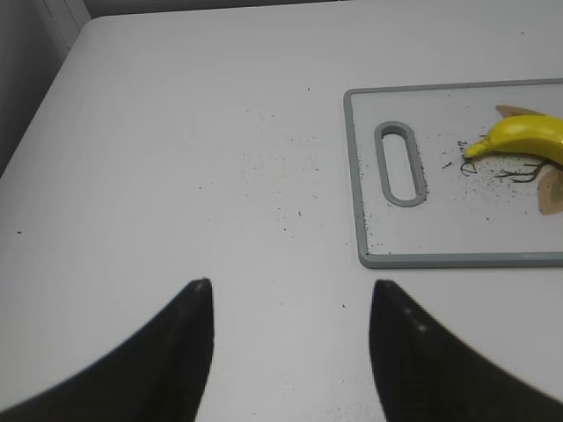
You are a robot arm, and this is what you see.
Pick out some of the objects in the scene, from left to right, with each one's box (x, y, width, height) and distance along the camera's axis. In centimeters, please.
gray white cutting board: [347, 83, 216, 173]; 38.6 cm
yellow banana: [464, 115, 99, 50]; 39.5 cm

